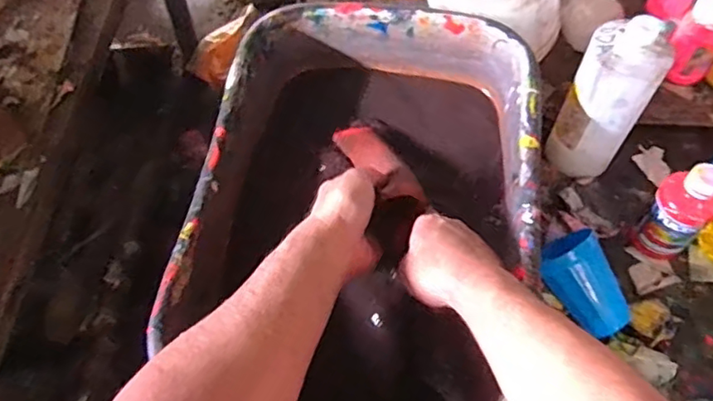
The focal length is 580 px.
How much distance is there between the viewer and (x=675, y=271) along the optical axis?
25.36 inches

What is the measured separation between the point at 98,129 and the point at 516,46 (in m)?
1.400

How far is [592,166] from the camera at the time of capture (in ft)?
2.215

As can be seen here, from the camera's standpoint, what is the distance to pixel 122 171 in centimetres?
177.6

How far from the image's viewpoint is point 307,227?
0.503m

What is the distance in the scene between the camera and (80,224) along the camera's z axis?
1.723 meters

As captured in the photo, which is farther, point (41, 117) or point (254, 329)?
point (41, 117)

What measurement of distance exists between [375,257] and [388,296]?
4.9 cm

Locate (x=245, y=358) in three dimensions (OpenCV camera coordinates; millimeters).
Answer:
(-75, 108, 392)

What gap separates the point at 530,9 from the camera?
2.196 ft

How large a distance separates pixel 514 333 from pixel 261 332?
179mm

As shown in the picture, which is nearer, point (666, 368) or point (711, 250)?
point (666, 368)

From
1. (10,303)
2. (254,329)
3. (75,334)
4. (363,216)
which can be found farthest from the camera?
(75,334)

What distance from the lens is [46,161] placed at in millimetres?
1052

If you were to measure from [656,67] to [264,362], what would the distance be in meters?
0.460

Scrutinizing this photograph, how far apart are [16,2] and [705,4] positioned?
121.3 cm

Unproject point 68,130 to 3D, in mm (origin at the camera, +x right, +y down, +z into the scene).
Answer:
(-536, -130, 1099)

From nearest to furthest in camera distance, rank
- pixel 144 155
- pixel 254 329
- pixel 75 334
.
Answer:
pixel 254 329
pixel 75 334
pixel 144 155

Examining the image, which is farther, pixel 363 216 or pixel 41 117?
pixel 41 117

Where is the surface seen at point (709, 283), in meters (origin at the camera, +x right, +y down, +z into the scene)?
(0.400, 0.094, 0.641)

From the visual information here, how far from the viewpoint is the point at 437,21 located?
649 mm

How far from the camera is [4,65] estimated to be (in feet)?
3.626

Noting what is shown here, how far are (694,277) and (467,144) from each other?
0.994 feet
